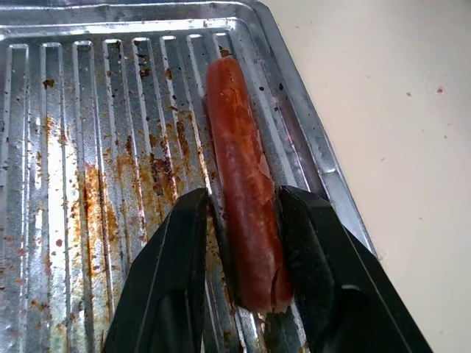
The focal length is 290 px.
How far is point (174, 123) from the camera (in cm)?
12.1
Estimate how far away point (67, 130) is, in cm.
11.5
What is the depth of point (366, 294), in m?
0.057
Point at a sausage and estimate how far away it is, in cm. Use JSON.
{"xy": [243, 220], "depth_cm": 8.6}
